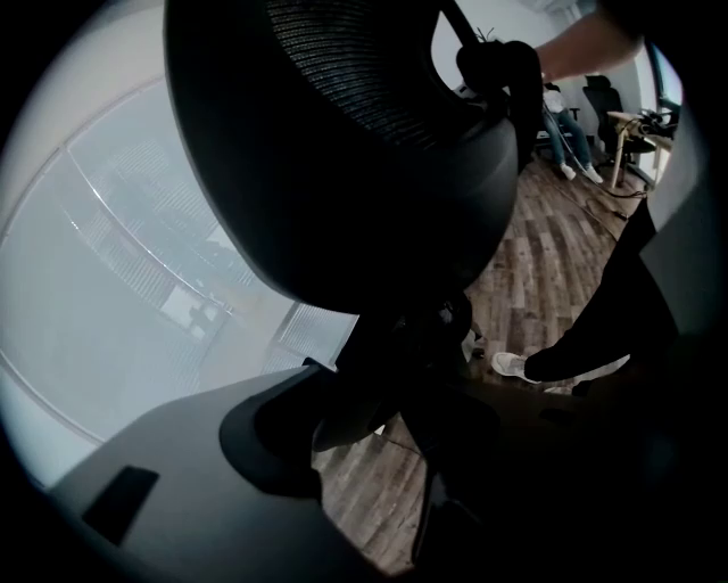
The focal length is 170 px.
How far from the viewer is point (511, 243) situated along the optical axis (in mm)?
1094

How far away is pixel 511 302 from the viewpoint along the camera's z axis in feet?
2.93

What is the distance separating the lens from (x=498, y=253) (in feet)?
3.65

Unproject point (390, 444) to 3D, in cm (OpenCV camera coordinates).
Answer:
(15.5, 89.4, 78.4)

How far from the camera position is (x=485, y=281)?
3.500 ft

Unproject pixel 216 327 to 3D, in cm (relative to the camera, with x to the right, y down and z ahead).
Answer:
(-76.3, 19.6, 71.9)

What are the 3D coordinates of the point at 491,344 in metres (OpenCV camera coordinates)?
(0.747, 0.320, 0.841)

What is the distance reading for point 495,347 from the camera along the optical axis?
81.9 cm

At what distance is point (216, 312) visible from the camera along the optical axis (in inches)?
28.54

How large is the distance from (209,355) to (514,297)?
1.80 meters

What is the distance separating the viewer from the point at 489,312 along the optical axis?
94.4 cm

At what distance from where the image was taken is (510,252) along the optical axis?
1.06 meters

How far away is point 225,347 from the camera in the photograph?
0.74 metres
